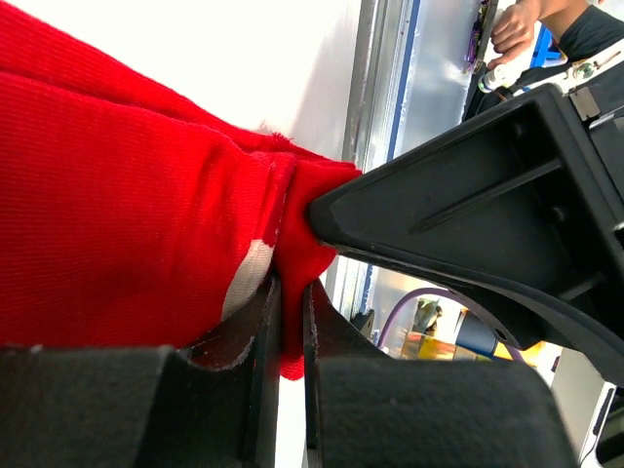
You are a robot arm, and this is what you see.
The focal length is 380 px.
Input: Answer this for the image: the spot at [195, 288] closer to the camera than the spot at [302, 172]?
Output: Yes
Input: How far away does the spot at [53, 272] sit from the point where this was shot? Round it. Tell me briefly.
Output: The spot at [53, 272] sits about 7 centimeters away.
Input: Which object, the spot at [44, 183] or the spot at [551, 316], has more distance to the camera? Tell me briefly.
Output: I think the spot at [551, 316].
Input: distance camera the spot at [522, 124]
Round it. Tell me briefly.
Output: Looks like 12 centimeters.
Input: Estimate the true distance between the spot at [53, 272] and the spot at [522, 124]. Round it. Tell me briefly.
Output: It's about 13 centimeters.
